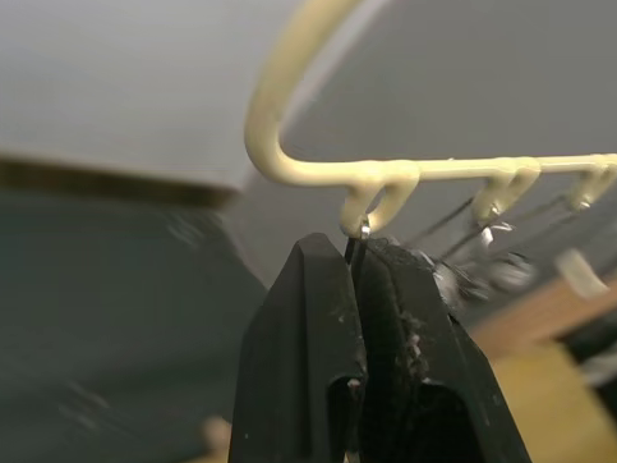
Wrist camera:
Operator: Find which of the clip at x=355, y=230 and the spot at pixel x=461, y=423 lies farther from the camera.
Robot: the clip at x=355, y=230
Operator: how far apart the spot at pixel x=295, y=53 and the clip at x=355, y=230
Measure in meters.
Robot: about 0.035m
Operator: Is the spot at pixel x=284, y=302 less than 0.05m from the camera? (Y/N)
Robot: N
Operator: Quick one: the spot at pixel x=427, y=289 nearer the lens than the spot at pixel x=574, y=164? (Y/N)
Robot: Y
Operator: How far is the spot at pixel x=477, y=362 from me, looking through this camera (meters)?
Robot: about 0.069m
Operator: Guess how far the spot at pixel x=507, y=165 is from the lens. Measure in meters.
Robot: about 0.111m
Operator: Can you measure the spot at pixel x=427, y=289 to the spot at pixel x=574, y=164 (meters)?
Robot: about 0.077m
